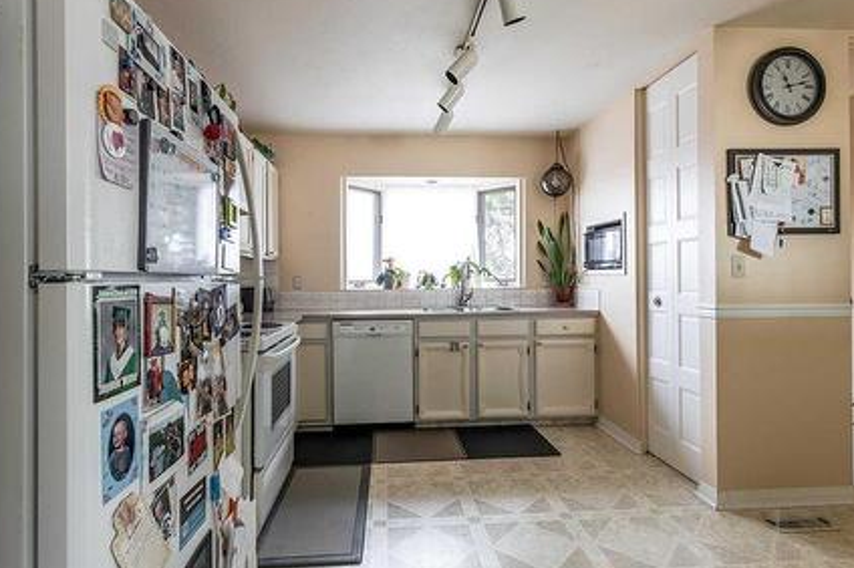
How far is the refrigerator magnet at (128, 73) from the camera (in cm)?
83.8
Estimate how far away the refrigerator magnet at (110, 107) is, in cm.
79.1
